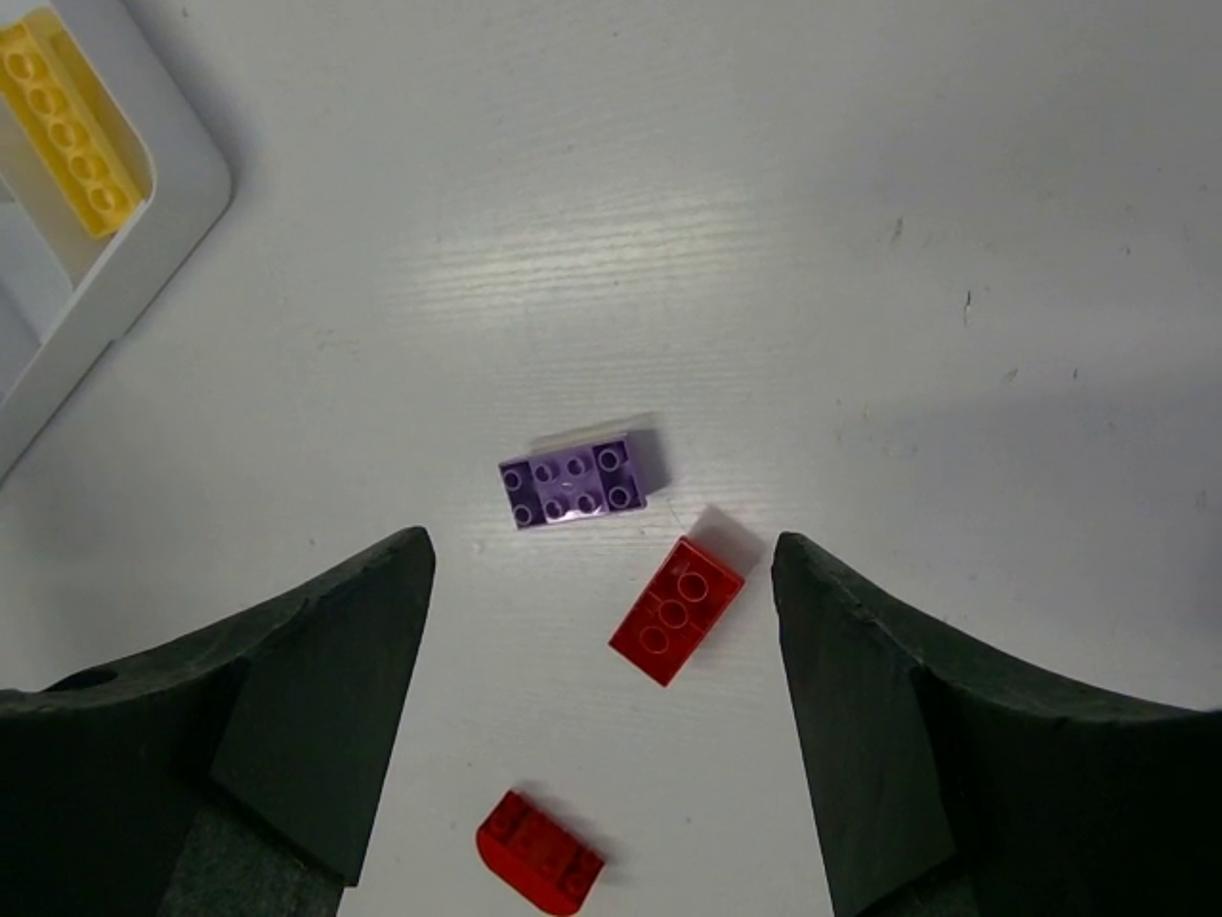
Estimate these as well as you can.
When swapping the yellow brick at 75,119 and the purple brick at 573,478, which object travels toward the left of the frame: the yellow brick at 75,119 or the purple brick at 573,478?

the purple brick

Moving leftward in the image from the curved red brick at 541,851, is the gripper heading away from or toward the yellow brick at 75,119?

toward

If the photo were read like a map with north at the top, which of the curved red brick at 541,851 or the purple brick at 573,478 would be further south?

the curved red brick

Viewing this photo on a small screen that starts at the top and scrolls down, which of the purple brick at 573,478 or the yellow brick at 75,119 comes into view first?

the yellow brick

